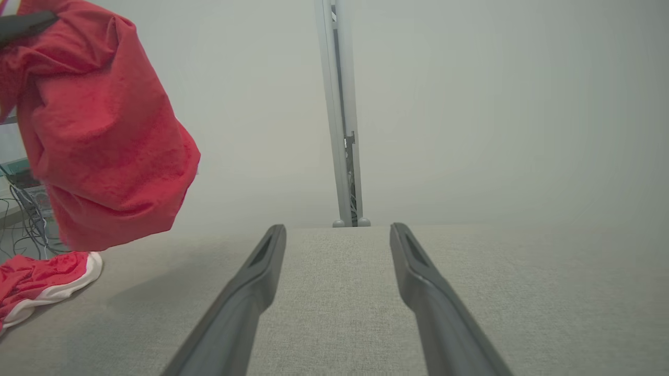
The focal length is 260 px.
- the point at (272,279) depth estimate: 8.3 centimeters.
- the point at (548,345) depth value: 21.4 centimeters.
- camera range to the point at (545,27): 51.5 centimeters.
- the point at (126,214) camera distance: 24.7 centimeters.
- real distance the point at (471,277) to the point at (265,96): 62.9 centimeters.
- distance camera to the point at (334,312): 27.1 centimeters.
- point-to-point distance the point at (272,279)–the point at (334,312): 20.8 centimeters.
